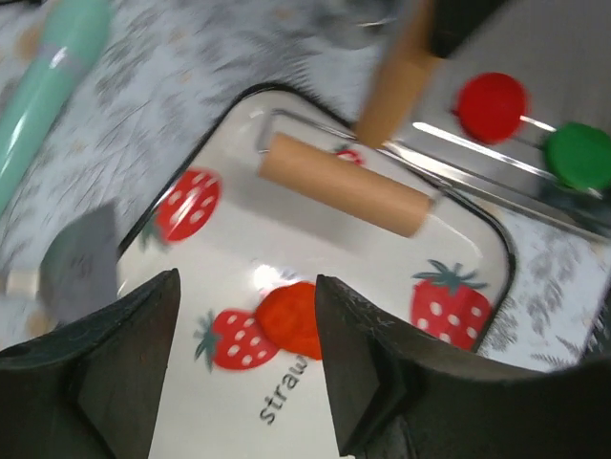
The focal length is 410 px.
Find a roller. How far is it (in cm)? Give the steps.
Location: (299, 166)
Edges: (266, 153), (424, 219)
Apparent size = sqrt((424 - 266)^2 + (219 - 153)^2) = 171 px
Actual size ≈ 10.0 cm
Depth = focal length * actual size / apparent size = 410 * 10.0 / 171 = 24.0 cm
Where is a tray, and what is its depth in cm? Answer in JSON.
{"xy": [260, 238], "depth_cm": 32.8}
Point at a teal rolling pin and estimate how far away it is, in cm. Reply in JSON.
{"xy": [54, 76], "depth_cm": 31.5}
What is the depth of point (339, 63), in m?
0.365
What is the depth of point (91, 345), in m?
0.080
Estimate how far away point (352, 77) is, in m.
0.363
